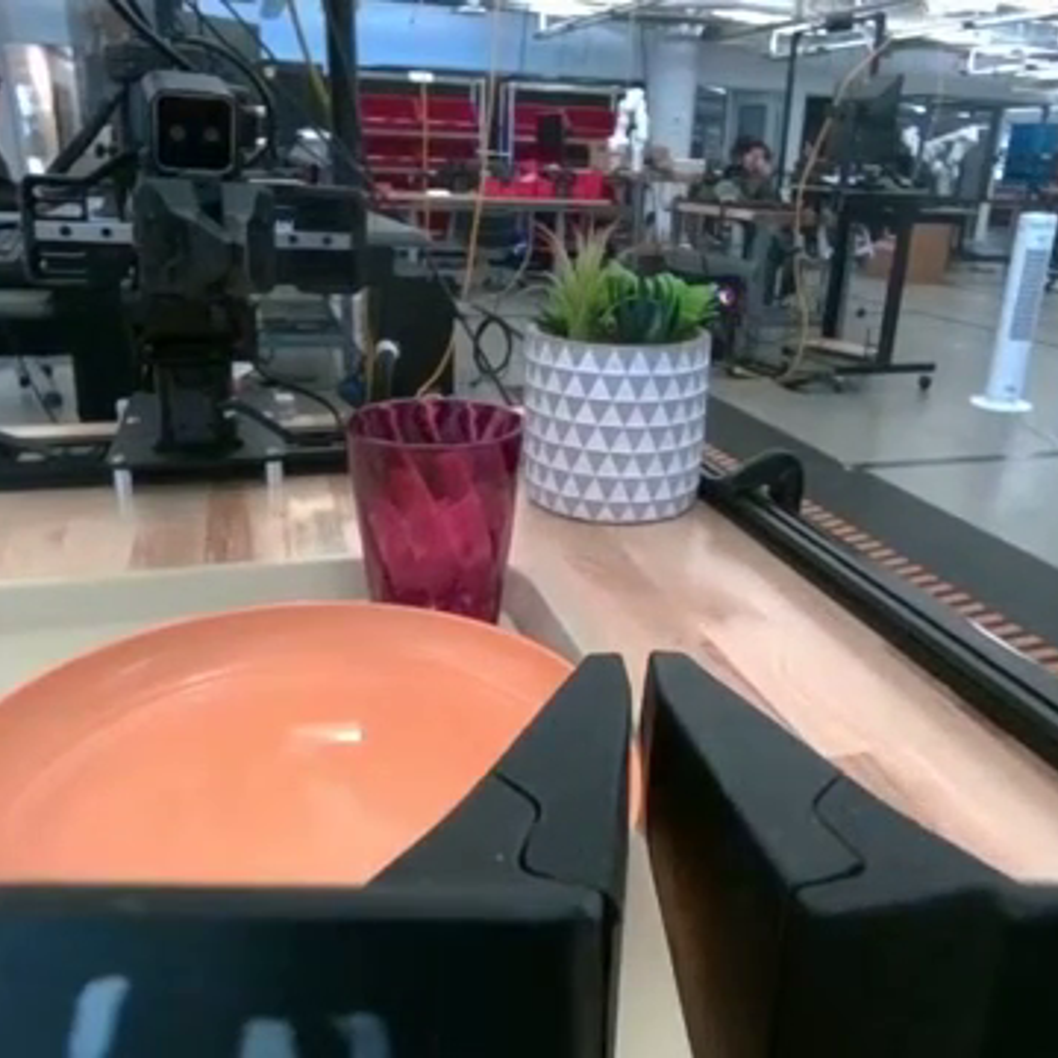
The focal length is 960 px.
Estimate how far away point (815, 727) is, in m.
0.43
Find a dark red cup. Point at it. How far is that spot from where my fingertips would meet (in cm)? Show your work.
Where the fingertips would meet: pixel (630, 700), depth ≈ 10.9 cm
Dark red cup: pixel (430, 501), depth ≈ 44.1 cm
Forward = object depth − fingertip depth = 44.1 − 10.9 = 33.2 cm
Right of the fingertips ≈ -6.0 cm
Down from the fingertips ≈ -3.6 cm
Total distance = √(forward² + right² + down²) = √(33.2² + (-6.0)² + (-3.6)²) = 33.9 cm
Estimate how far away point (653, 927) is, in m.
0.31
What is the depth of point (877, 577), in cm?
55.8
